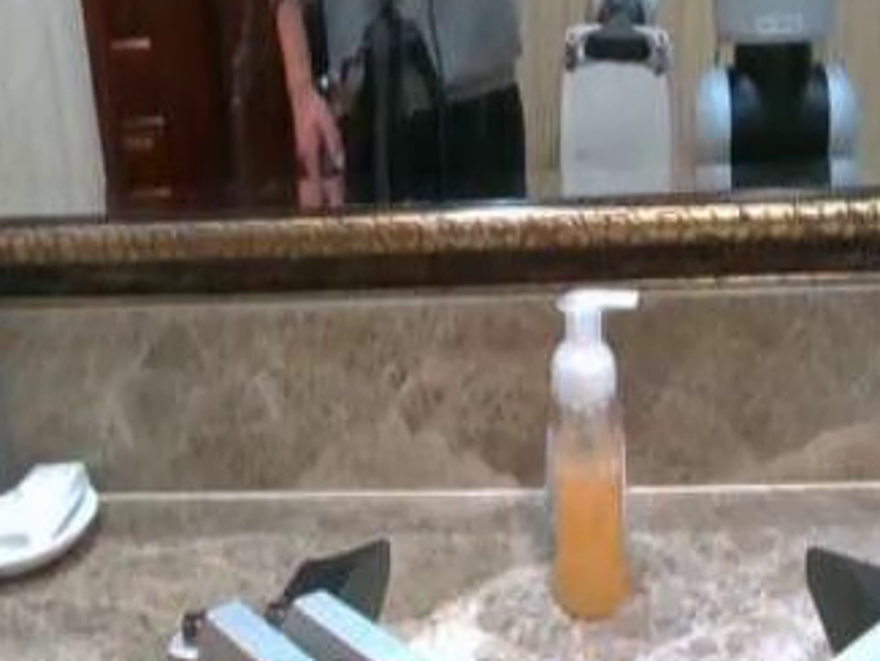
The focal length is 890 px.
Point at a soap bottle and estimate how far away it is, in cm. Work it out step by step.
Position in the image: (583, 456)
Endpoints: (547, 453), (623, 455)
Size in the image = √((623 − 547)² + (455 − 453)²) = 76 px
Real size ≈ 4.3 cm
Depth = focal length × real size ÷ size in the image = 890 × 4.3 ÷ 76 = 50.4 cm
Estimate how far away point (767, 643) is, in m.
0.47
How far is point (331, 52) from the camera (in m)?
1.46
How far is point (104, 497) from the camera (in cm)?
62.5
